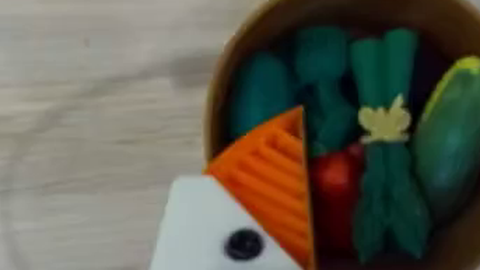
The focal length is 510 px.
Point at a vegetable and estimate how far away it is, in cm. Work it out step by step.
Position in the image: (451, 135)
Edge pixels: (429, 204), (478, 57)
Apparent size = √((478 - 429)² + (204 - 57)²) = 155 px
Actual size ≈ 6.9 cm
Depth = focal length × actual size / apparent size = 510 × 6.9 / 155 = 22.7 cm
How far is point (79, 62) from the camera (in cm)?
30.8
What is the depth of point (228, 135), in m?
0.23
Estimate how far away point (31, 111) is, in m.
0.30
